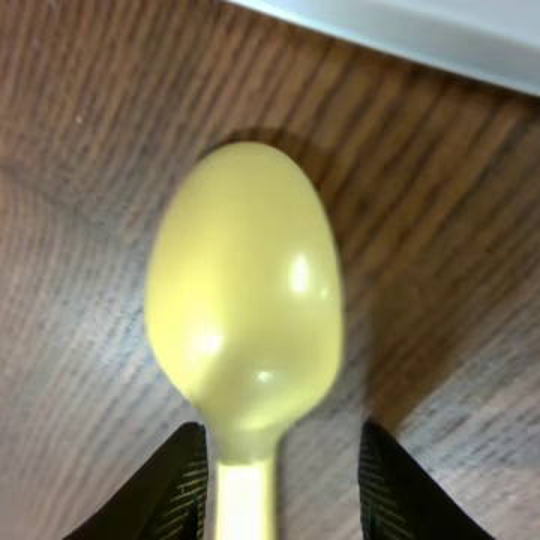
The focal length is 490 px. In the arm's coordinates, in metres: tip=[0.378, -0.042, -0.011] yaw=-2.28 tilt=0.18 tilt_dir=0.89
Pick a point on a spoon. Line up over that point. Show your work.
Spoon: at (245, 317)
Where the gripper would land: (286, 431)
Error right in the image: about -0.004 m
Error up in the image: about 0.034 m
Image right, in the arm's axes = (cos(yaw), sin(yaw)) = (cos(-2.28), sin(-2.28)) = (-0.651, -0.759)
Image up, in the arm's axes = (-sin(yaw), cos(yaw)) = (0.759, -0.651)
Move = error right * image right + error up * image up = -0.004 * (-0.651, -0.759) + 0.034 * (0.759, -0.651) = (0.028, -0.019) m
Target = tip + move = (0.378, -0.042) + (0.028, -0.019) = (0.406, -0.061) m
Length of the move = sqrt(0.028^2 + (-0.019)^2) = 0.034 m
Already lined up (within 0.02 m)? 0.034 >= 0.02, so no
